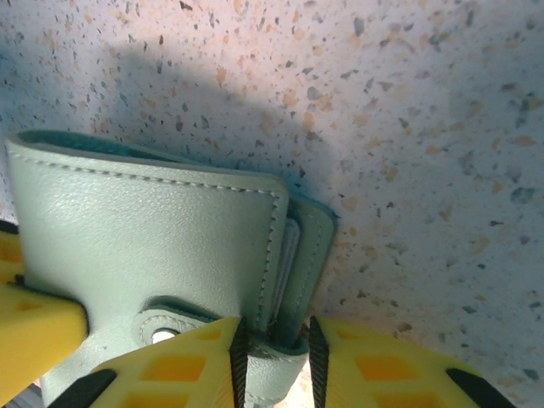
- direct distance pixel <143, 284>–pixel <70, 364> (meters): 0.055
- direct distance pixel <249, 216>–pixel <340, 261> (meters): 0.026
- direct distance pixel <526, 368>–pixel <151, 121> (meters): 0.114
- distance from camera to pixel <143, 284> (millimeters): 94
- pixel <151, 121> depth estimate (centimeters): 10.4
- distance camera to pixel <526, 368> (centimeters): 7.1
